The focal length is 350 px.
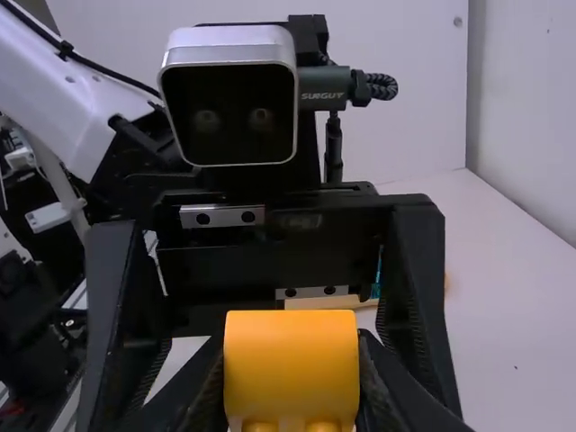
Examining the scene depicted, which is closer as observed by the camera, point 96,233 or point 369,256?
point 96,233

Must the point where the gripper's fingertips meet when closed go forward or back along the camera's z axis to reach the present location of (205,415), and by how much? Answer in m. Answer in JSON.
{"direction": "back", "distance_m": 0.023}

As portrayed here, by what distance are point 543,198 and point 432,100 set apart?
294 mm

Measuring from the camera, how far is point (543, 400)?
1.085 ft

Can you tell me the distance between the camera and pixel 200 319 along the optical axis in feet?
0.540

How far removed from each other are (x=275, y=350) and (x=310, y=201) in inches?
3.08

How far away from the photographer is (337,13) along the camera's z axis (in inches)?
26.15

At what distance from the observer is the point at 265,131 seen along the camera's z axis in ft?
0.380

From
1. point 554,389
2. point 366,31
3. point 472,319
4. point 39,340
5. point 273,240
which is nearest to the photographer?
point 273,240

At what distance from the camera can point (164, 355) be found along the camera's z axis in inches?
5.90

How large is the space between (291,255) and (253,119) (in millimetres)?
64

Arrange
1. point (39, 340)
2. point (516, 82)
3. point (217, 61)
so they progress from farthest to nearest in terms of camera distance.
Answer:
point (516, 82) → point (39, 340) → point (217, 61)

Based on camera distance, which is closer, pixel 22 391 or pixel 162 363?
pixel 162 363

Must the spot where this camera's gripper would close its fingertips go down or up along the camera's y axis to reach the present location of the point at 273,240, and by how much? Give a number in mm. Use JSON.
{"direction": "up", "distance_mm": 26}

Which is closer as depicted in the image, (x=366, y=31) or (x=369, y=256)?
(x=369, y=256)

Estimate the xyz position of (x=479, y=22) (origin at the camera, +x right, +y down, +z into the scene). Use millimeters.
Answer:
(367, -382, 674)

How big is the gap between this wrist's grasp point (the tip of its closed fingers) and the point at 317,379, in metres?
0.016

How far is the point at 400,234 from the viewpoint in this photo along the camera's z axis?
0.426 ft

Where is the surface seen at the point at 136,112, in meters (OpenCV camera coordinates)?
(-0.102, -0.072, 0.234)

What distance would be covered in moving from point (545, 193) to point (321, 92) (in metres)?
0.628

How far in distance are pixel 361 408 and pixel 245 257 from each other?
8.3 centimetres

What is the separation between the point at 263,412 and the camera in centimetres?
8.0

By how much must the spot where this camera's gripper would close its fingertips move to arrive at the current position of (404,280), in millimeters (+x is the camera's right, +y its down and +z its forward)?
(40, -14, 28)

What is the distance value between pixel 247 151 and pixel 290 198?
37 millimetres

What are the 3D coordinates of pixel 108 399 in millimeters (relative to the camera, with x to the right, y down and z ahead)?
(-51, 50, 99)

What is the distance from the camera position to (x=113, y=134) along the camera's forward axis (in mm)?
211

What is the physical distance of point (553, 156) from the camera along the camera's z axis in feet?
1.805
